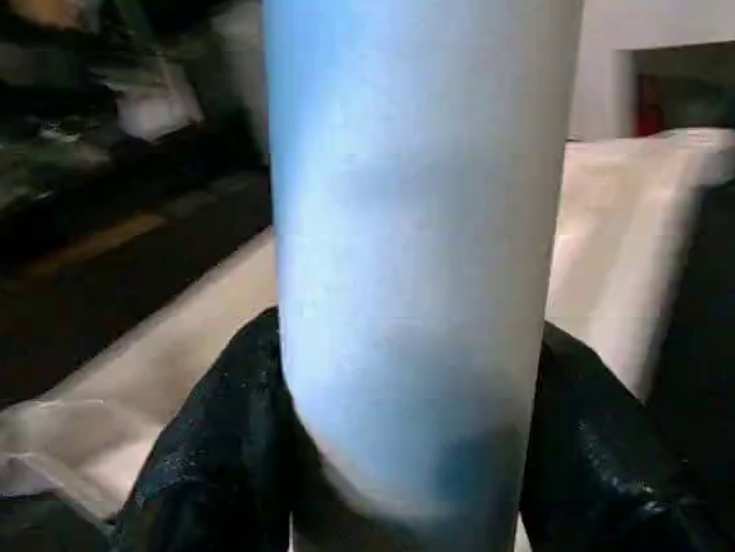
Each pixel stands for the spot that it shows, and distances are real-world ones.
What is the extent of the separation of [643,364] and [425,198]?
0.32 m

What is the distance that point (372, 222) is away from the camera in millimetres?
63

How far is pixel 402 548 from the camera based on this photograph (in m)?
0.08

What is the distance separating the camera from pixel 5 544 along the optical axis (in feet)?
0.95

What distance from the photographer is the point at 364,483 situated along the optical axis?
0.240ft

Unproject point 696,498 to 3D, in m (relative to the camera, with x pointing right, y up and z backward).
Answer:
(0.039, -0.027, -0.060)

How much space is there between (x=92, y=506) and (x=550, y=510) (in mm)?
294

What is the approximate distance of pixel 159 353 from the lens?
375 mm

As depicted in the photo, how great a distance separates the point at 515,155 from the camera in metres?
0.06

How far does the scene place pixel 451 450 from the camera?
72 mm

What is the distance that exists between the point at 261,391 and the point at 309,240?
0.02m

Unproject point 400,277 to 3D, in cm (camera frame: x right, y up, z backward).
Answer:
(0.4, 0.0, -6.4)

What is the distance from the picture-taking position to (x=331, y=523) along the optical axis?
3.07 inches

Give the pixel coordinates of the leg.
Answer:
[412,249]

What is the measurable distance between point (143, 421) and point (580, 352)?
30.5 cm
